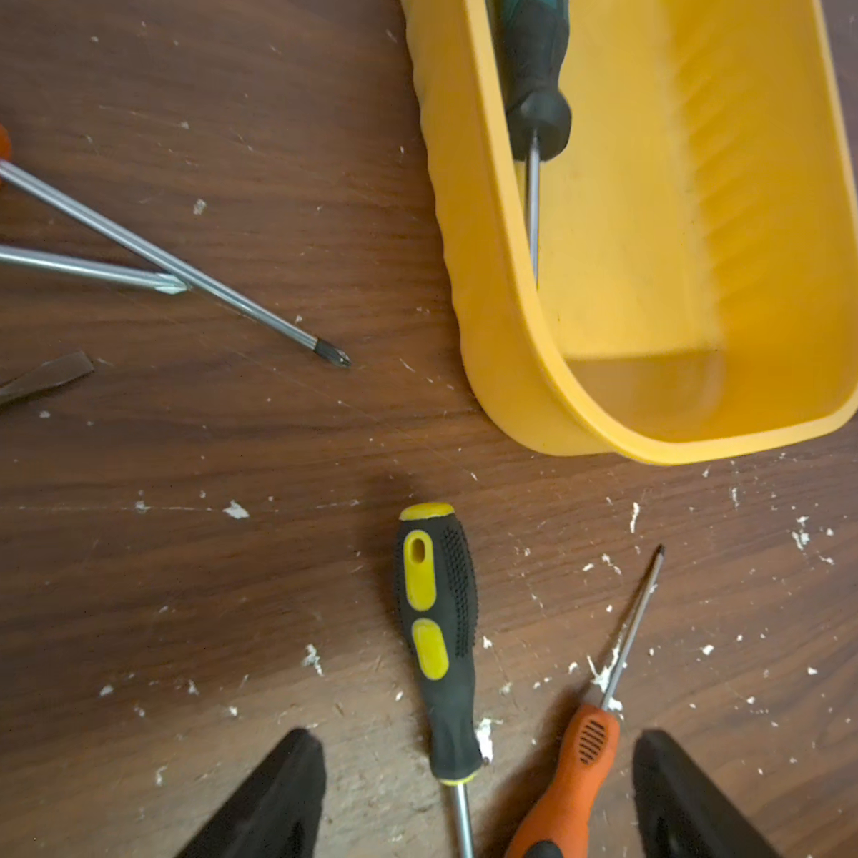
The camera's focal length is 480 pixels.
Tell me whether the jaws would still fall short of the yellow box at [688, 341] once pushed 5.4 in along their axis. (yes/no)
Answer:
Yes
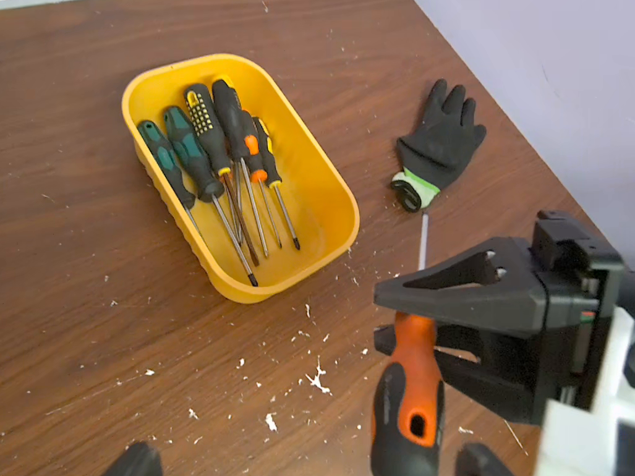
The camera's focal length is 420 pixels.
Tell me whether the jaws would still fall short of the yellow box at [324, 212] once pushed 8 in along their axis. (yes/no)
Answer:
Yes
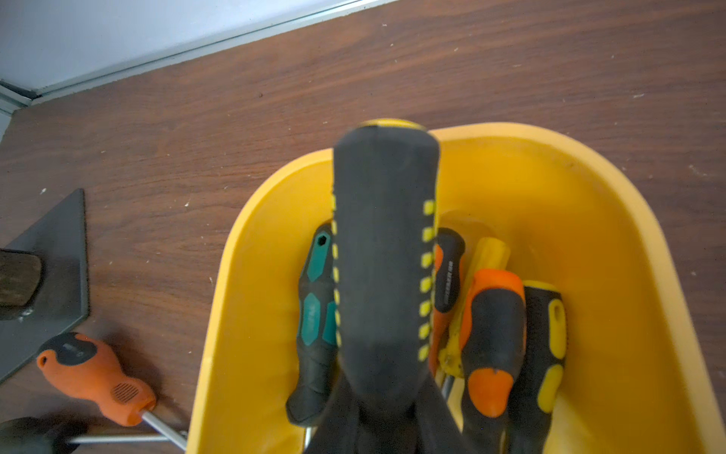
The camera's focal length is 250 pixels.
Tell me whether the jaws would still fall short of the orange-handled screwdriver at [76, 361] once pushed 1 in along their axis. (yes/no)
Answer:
Yes
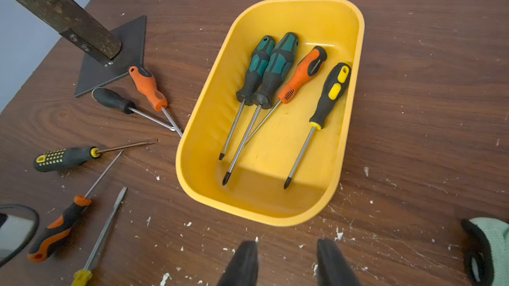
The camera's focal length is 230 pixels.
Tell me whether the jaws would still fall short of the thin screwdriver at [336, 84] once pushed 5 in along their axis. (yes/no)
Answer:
Yes
